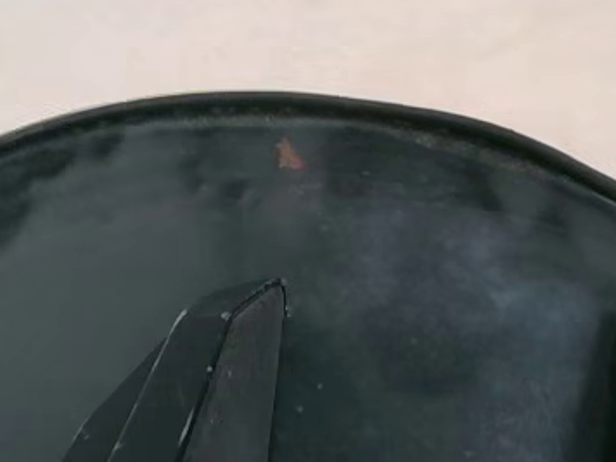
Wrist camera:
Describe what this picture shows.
A dark gripper finger reaches over a dark, glossy surface with a curved raised rim and a small reddish-brown mark near it, with a pale surface beyond.

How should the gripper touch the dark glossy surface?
Gently, to avoid scratching it.

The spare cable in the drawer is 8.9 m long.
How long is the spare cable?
8.9 m

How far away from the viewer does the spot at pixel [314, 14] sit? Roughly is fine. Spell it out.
Seven inches.

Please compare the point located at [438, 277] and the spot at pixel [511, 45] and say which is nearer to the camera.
The point located at [438, 277].

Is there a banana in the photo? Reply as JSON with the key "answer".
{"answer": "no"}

